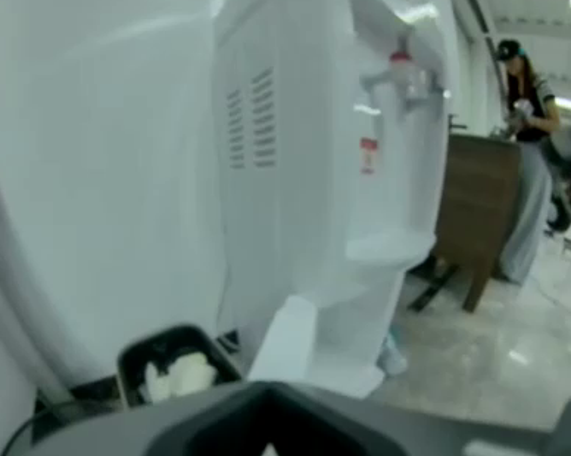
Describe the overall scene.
A white water dispenser stands against a white wall, with a dark bin holding crumpled white material beside it. In the background on the right, a person in a dark cap and wide grey trousers stands by a brown wooden piece of furniture on a shiny pale floor. Part of the gripper shows along the bottom edge.

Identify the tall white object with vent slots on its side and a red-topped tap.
It is a water dispenser.

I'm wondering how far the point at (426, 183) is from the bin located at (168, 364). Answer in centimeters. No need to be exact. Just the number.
61

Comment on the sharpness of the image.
The image is rather soft and blurry, with little fine detail.

